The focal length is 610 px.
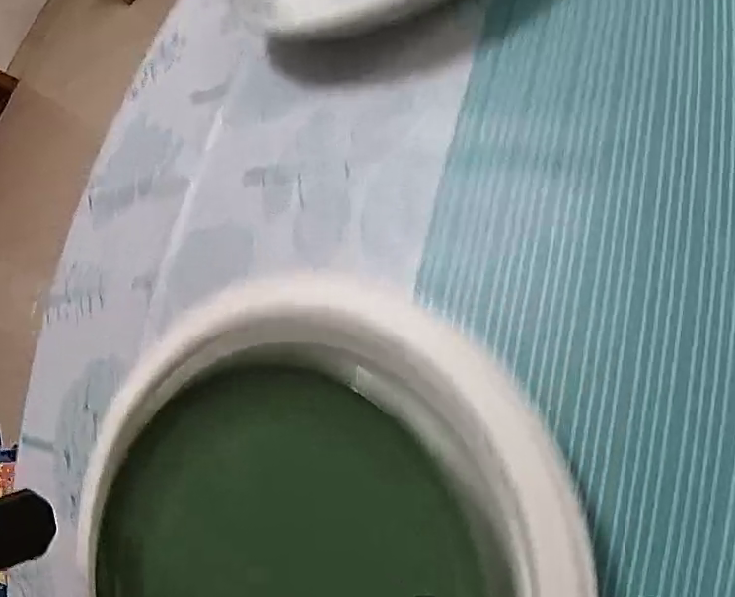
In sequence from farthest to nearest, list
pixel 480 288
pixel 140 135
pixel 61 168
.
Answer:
pixel 61 168 → pixel 140 135 → pixel 480 288

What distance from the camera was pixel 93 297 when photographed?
0.970 ft

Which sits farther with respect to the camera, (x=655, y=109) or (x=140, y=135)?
(x=140, y=135)

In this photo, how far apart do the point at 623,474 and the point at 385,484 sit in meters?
0.067

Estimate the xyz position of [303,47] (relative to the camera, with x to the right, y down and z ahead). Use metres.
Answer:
(-0.037, -0.123, 0.280)

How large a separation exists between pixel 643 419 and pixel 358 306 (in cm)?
9.1

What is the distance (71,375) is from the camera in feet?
0.946

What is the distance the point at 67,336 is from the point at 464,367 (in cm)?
23.3

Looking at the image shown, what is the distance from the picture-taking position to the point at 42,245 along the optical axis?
71.91 inches

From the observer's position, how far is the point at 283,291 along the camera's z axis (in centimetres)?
20.3

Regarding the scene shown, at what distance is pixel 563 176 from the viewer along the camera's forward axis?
0.619 ft

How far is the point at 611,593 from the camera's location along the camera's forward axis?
0.138 meters

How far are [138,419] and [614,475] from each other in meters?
0.171

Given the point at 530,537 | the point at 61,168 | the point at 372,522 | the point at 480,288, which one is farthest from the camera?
the point at 61,168

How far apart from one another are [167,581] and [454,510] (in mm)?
115

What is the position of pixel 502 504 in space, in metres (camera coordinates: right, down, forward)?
(0.034, 0.053, 0.147)

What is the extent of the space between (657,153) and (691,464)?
10.0cm

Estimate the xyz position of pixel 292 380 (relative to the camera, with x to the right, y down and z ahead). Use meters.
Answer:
(-0.024, 0.025, 0.191)

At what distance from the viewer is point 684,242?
162 mm

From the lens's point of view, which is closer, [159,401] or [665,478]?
[665,478]

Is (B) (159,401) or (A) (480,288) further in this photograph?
(B) (159,401)

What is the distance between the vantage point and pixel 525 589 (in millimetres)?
136

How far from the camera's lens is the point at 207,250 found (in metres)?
0.258
